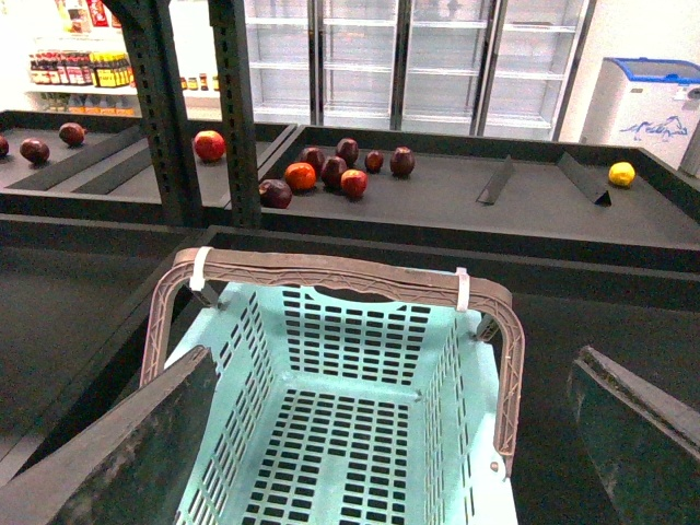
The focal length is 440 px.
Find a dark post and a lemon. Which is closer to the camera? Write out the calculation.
Dark post: at (242, 103), depth ≈ 76.0 cm
Lemon: at (620, 175), depth ≈ 132.6 cm
Comparison: 76.0 < 132.6
Closer: dark post
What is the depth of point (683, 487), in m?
0.071
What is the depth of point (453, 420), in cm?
43.4
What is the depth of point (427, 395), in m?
0.583
